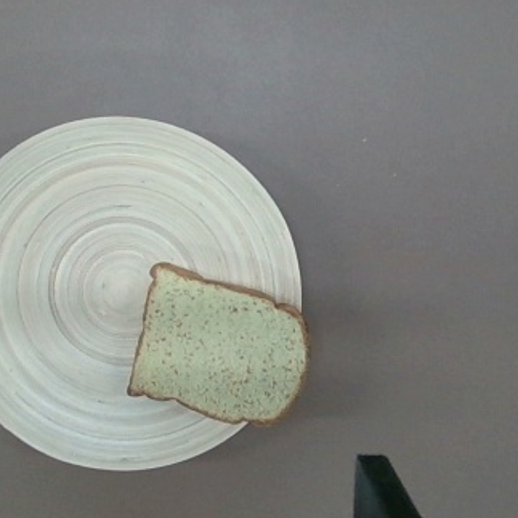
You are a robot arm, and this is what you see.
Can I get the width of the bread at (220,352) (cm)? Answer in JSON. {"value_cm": 13.9}
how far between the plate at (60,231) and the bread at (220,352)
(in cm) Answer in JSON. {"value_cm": 17.0}
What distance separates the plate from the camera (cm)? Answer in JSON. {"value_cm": 53.3}
